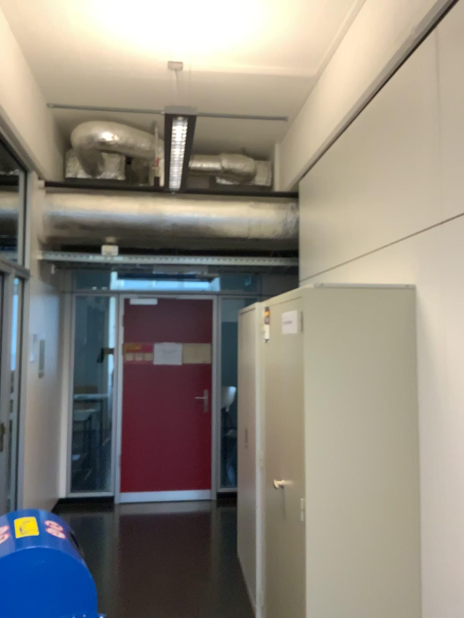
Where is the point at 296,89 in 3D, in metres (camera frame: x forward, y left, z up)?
(4.02, -0.48, 1.64)

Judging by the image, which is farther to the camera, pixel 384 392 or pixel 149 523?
pixel 149 523

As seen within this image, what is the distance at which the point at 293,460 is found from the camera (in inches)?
101

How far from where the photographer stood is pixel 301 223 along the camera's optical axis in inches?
179

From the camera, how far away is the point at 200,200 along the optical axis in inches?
178

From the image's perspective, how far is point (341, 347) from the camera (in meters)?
2.34

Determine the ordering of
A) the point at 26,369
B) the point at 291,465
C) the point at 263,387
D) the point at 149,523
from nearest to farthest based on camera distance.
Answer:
the point at 291,465, the point at 263,387, the point at 26,369, the point at 149,523

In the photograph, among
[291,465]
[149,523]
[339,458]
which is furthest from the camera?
[149,523]

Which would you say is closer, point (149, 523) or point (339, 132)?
point (339, 132)

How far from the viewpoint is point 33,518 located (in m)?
1.67

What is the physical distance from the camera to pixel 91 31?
10.8ft

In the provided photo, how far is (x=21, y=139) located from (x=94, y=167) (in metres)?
0.92

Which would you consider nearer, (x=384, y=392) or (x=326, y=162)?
(x=384, y=392)

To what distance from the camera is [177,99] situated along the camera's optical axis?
420cm

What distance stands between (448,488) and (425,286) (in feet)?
2.63

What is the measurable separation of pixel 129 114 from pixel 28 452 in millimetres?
2853

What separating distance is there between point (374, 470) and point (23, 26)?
10.4 ft

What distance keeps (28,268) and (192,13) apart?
203 cm

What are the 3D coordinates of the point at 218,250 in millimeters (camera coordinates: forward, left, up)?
(4795, 123, 513)

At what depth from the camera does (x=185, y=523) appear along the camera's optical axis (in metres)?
4.92

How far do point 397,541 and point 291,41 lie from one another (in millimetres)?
2883

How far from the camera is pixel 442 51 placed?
2.13m

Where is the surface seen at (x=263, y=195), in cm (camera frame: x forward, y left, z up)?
(466, -27, 98)
